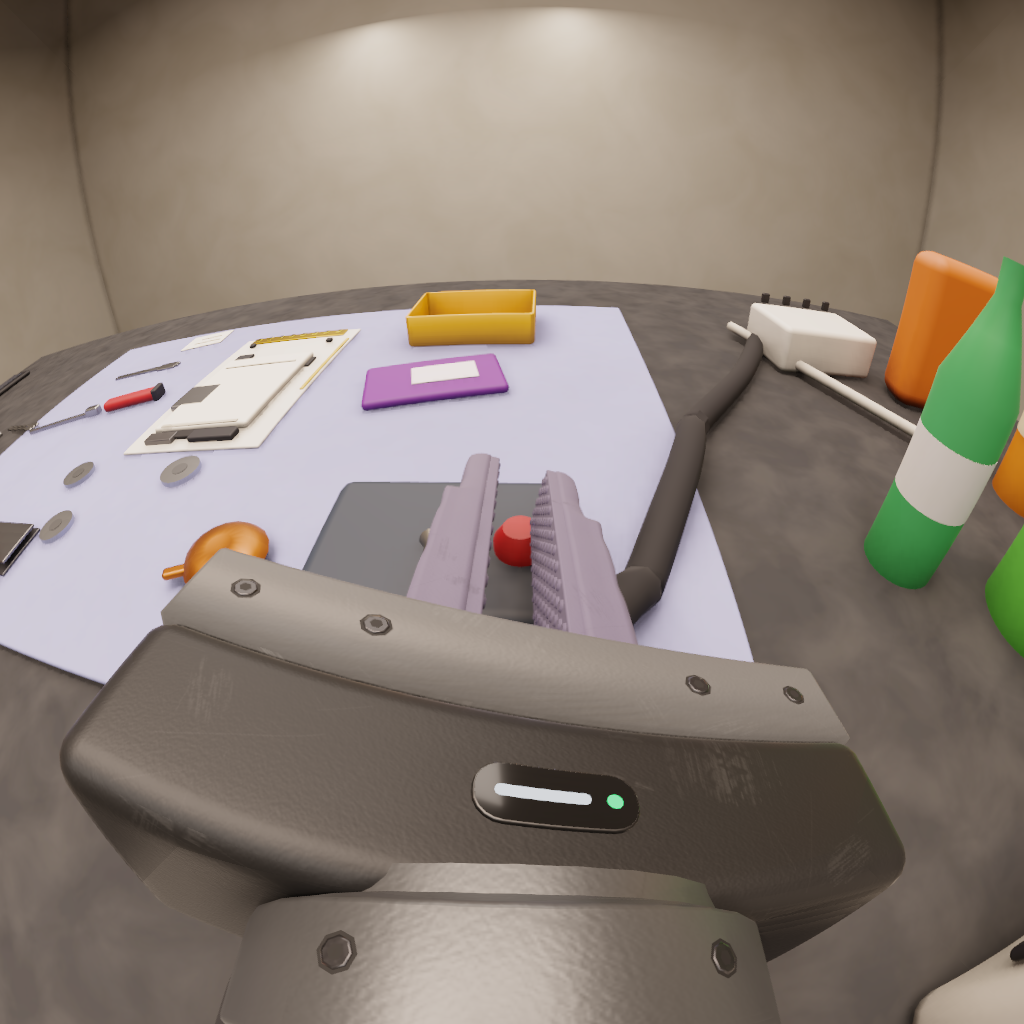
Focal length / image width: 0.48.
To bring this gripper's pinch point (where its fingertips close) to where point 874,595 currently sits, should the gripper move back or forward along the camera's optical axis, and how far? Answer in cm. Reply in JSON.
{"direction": "forward", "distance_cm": 3.8}

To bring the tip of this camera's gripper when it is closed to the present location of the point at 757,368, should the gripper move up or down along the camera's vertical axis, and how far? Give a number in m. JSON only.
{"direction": "up", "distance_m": 0.142}

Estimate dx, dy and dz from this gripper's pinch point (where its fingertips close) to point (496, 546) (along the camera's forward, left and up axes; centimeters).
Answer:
(1.0, 0.7, -2.1)

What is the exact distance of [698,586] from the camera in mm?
230

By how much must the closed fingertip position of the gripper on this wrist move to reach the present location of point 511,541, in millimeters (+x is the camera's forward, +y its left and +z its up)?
(6, 2, -19)

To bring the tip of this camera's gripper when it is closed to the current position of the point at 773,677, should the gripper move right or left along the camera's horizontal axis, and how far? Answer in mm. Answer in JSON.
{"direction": "right", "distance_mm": 46}

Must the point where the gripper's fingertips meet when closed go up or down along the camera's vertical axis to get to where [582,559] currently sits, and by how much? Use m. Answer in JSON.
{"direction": "down", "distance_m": 0.019}

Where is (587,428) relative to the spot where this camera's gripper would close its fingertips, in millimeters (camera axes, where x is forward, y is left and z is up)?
(161, -52, 52)

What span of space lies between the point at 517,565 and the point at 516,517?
0.065ft

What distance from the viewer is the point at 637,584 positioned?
0.671 feet

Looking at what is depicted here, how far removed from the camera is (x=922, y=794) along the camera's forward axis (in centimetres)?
13.6

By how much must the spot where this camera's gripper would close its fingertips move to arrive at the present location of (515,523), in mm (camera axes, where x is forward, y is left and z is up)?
(12, 0, -12)

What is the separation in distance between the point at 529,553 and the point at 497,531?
0.056 feet

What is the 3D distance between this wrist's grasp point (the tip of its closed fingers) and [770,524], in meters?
0.179

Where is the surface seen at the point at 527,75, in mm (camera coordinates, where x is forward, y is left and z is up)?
(1489, -64, 1807)

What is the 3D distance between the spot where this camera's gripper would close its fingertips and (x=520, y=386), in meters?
0.236

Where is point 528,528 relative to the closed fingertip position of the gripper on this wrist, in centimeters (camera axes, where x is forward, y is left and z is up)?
(1.0, -0.5, -1.4)

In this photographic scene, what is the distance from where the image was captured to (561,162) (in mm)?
1743

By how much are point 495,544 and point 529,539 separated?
15mm

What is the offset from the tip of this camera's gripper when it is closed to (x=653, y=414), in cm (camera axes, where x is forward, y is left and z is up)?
(17.6, -10.6, 6.7)
